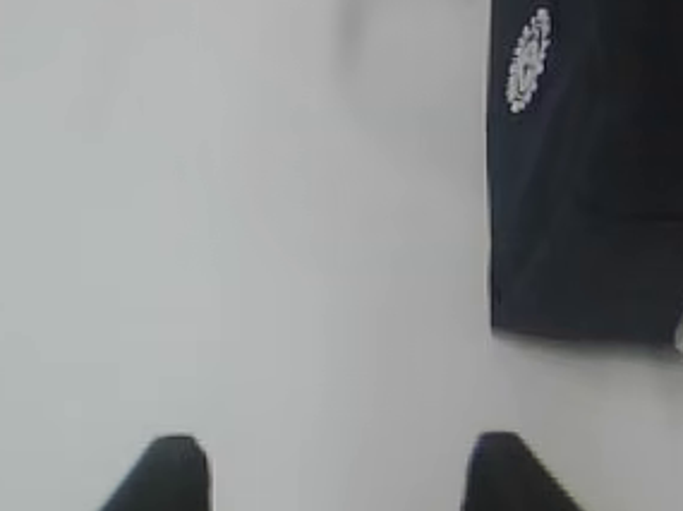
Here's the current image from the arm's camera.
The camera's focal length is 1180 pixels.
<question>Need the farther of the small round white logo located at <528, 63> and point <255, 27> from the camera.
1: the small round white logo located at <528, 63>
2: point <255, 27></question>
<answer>2: point <255, 27></answer>
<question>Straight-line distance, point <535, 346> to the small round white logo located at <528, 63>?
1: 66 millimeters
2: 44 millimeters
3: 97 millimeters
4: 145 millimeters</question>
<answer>3: 97 millimeters</answer>
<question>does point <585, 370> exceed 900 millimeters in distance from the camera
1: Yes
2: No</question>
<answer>2: No</answer>
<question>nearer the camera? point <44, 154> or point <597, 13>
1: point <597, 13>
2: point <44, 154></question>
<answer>1: point <597, 13></answer>
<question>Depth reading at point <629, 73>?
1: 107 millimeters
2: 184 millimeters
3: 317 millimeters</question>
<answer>3: 317 millimeters</answer>
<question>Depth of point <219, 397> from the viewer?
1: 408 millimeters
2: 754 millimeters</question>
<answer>1: 408 millimeters</answer>
